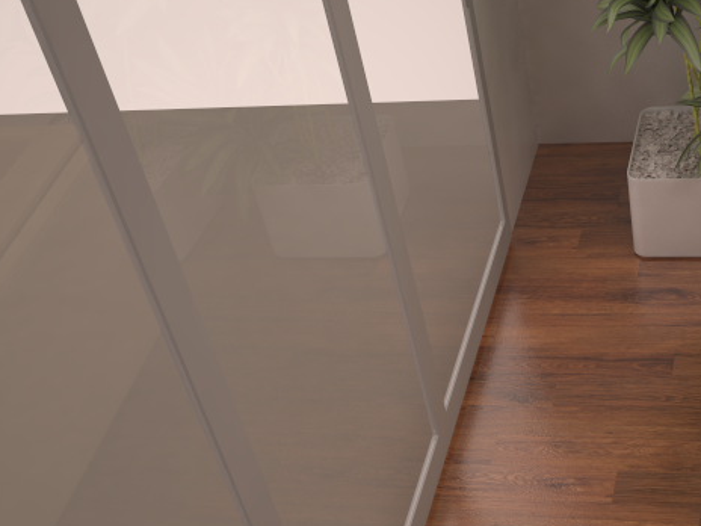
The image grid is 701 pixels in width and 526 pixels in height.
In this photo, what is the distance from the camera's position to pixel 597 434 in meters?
3.78

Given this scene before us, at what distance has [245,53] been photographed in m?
2.60

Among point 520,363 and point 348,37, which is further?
point 520,363

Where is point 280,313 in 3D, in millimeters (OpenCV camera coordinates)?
(-140, 103, 2721)

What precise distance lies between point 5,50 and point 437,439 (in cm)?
213

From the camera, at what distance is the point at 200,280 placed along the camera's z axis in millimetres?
2392

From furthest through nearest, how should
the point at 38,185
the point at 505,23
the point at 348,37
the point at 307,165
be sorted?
1. the point at 505,23
2. the point at 348,37
3. the point at 307,165
4. the point at 38,185

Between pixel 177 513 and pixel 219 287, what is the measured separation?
0.42 metres

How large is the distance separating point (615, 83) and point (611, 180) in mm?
344

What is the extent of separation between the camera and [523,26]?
4.80m

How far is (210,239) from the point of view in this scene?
7.99 feet

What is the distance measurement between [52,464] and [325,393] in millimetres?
1077

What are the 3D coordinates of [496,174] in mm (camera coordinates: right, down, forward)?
(476, -285, 4406)

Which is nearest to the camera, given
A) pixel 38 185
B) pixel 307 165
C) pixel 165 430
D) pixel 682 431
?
pixel 38 185

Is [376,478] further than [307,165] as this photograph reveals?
Yes

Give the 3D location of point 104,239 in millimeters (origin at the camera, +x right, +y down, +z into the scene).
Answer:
(-369, -31, 2099)

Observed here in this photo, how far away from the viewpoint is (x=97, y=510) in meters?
2.04

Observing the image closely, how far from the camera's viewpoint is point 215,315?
96.2 inches

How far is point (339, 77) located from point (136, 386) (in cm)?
112

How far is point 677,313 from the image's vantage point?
13.6ft

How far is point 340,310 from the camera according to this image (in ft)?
9.99

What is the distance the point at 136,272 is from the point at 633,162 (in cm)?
251

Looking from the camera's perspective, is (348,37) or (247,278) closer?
(247,278)
